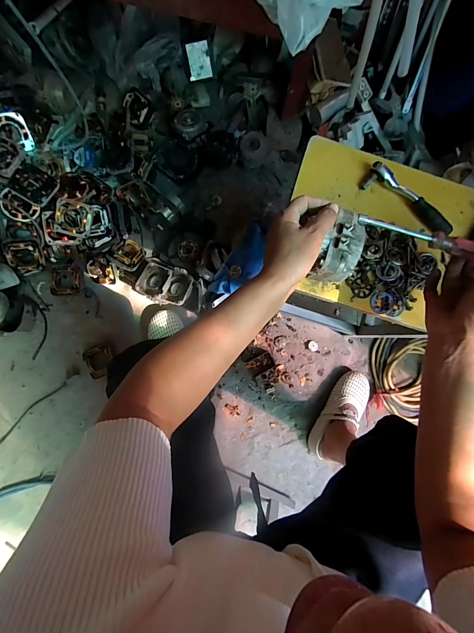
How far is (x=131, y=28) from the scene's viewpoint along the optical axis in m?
0.806

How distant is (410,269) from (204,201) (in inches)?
25.03

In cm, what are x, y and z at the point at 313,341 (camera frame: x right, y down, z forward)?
(22.3, 7.2, 88.6)

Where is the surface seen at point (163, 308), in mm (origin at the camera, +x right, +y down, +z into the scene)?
(-208, -23, 864)

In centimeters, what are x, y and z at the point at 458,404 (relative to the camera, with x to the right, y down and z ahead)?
(24.0, 9.5, 33.0)

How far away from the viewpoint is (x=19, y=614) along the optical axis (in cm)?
15.2

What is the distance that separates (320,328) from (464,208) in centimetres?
47.6

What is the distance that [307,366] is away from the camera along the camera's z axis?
2.865 feet

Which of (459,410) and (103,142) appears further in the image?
(103,142)

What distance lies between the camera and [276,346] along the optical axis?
870mm

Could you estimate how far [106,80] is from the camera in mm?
875

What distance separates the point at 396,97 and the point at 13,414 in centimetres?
134.3

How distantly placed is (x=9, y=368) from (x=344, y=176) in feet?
3.023

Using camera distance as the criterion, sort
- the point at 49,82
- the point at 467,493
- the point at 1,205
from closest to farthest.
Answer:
the point at 467,493 → the point at 1,205 → the point at 49,82

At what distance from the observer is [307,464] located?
2.757 feet

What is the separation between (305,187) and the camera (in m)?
0.460

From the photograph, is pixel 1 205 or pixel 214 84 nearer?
pixel 1 205

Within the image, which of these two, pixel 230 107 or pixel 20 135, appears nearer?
pixel 20 135

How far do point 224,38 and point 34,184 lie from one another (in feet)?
2.234

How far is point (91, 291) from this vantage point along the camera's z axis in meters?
0.861

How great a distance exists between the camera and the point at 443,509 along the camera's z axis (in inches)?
12.84

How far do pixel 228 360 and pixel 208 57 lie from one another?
926mm

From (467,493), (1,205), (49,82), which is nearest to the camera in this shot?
(467,493)
